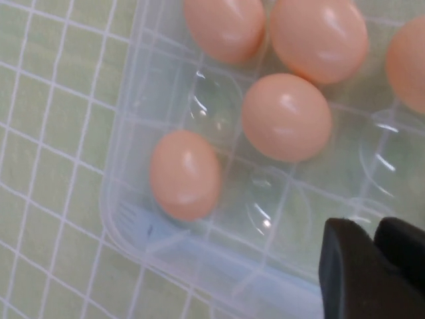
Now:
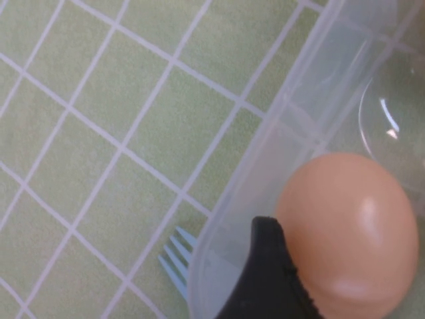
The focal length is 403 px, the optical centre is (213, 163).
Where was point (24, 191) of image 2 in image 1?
[25, 201]
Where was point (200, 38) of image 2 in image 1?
[101, 81]
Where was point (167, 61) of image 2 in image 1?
[86, 100]
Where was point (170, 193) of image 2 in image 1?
[108, 180]
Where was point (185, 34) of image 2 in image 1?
[92, 81]
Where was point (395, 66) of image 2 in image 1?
[203, 77]
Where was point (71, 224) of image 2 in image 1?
[58, 214]
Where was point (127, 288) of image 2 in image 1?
[99, 242]
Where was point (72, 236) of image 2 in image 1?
[61, 220]
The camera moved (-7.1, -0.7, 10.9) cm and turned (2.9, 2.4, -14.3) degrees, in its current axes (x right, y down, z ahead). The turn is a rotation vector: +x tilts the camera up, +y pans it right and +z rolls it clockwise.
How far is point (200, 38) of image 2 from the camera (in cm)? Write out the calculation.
In image 1: (101, 81)
Lens distortion: small
Without the rotation = (101, 81) rotated by (-2.9, -2.4, 14.3) degrees = (105, 74)
Disparity in x = 105 - 200 = -95 px
Pixels from centre = 105 - 213 = -108 px
Depth = (focal length × move right - pixels from centre × move ahead) / disparity = (403 × (-7.1) - (-108) × 10.9) / (-95) = (-2861.3 - (-1177.2)) / (-95) = -1684.1 / (-95) = 17.7 cm
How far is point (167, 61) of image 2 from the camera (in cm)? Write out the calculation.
In image 1: (86, 100)
Lens distortion: small
Without the rotation = (86, 100) rotated by (-2.9, -2.4, 14.3) degrees = (86, 88)
Disparity in x = 86 - 167 = -81 px
Pixels from centre = 86 - 213 = -127 px
Depth = (focal length × move right - pixels from centre × move ahead) / disparity = (403 × (-7.1) - (-127) × 10.9) / (-81) = (-2861.3 - (-1384.3)) / (-81) = -1477 / (-81) = 18.2 cm
